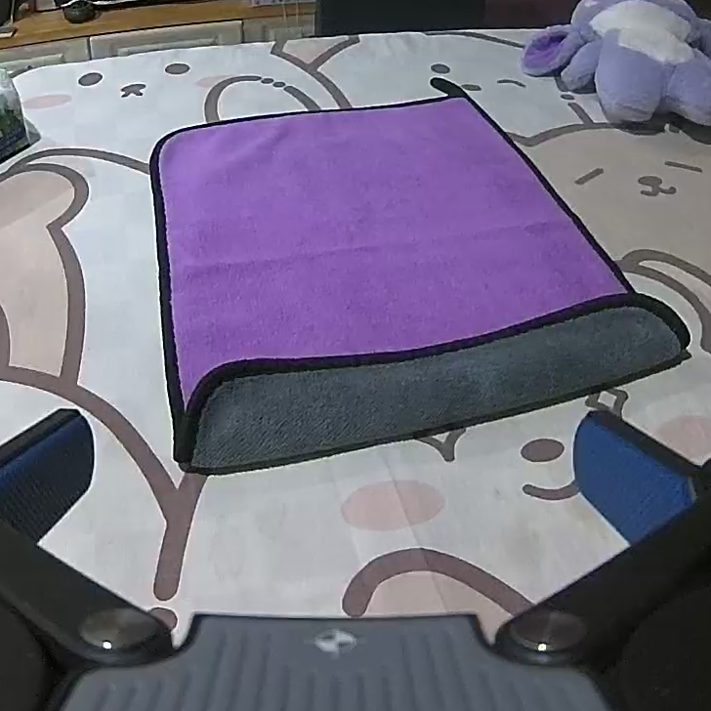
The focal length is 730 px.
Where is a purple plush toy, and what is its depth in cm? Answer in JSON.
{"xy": [636, 43], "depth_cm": 64.0}
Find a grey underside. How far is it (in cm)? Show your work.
Position in the image: (267, 418)
Endpoints: (425, 356), (439, 429)
Span in the image = √((439 - 425)² + (429 - 356)²) = 74 px
Actual span ≈ 3.9 cm
Depth = focal length · actual span / span in the image = 730 · 3.9 / 74 = 38.5 cm
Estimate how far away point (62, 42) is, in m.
2.10
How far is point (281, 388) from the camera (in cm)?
36.3
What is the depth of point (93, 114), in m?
0.63
